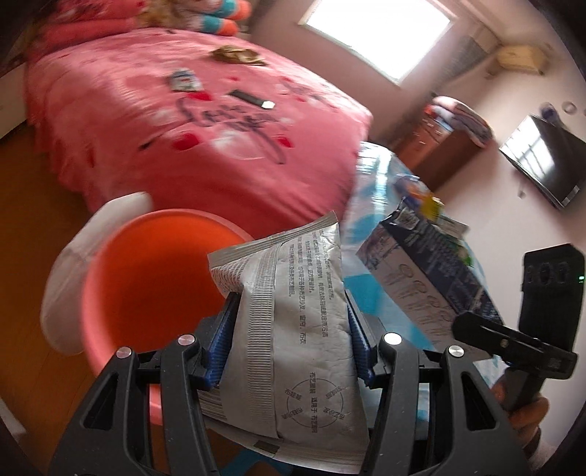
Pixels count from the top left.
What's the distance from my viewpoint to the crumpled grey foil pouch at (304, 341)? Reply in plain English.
I'd estimate 0.083 meters.
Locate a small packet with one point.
(183, 81)
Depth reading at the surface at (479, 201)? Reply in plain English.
I'd say 1.053 meters.
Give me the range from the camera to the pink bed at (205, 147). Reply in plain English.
0.339 meters or so.
